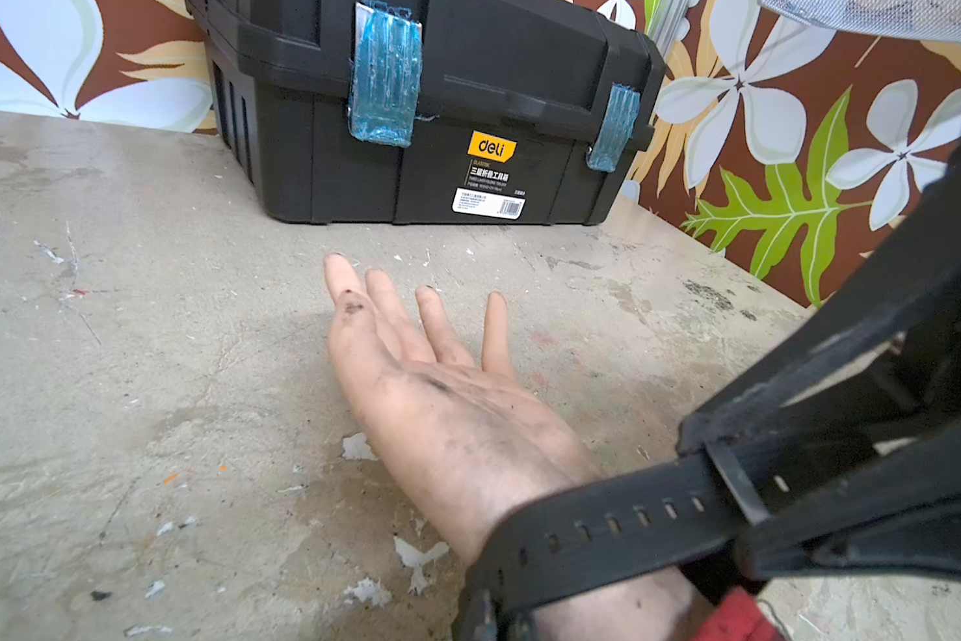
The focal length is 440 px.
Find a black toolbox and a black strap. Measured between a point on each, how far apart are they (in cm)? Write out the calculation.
Black toolbox: pixel (523, 58), depth ≈ 35.7 cm
Black strap: pixel (640, 522), depth ≈ 9.3 cm
Difference across the image ≈ 26.8 cm
Depth difference = 35.7 - 9.3 = 26.4 cm
Total distance = √(difference across the image² + depth difference²) = √(26.8² + 26.4²) = 37.6 cm
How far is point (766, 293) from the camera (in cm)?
55.1
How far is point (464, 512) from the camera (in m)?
0.106
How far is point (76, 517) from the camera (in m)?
0.147
